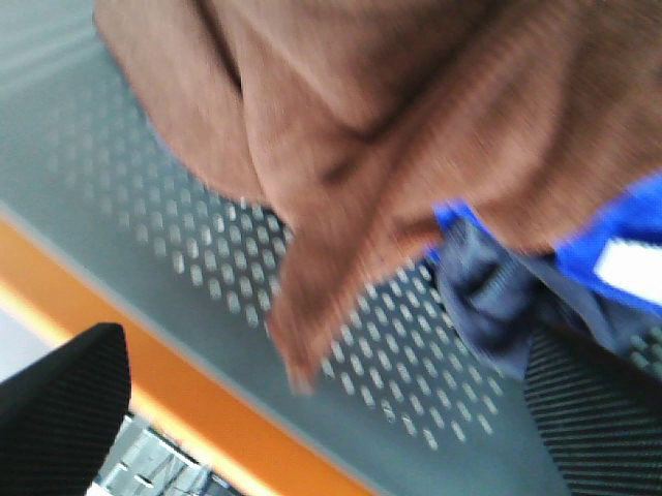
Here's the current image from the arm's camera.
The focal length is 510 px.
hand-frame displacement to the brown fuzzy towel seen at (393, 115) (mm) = right by 22, then up by 47, then forward by 69
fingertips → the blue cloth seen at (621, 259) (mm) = 149
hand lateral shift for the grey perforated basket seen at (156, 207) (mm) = left by 82
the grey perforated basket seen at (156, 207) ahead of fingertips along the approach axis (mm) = 136
